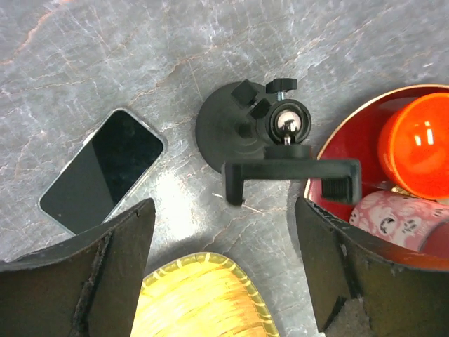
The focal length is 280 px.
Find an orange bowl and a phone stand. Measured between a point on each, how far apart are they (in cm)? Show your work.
Orange bowl: pixel (414, 140), depth ≈ 30.9 cm
Phone stand: pixel (256, 151), depth ≈ 31.4 cm
Difference across the image ≈ 18.0 cm
Depth difference = 31.4 - 30.9 = 0.5 cm
Total distance = √(difference across the image² + depth difference²) = √(18.0² + 0.5²) = 18.0 cm
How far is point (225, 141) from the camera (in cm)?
30.9
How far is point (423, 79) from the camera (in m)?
0.34
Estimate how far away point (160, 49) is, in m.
0.31
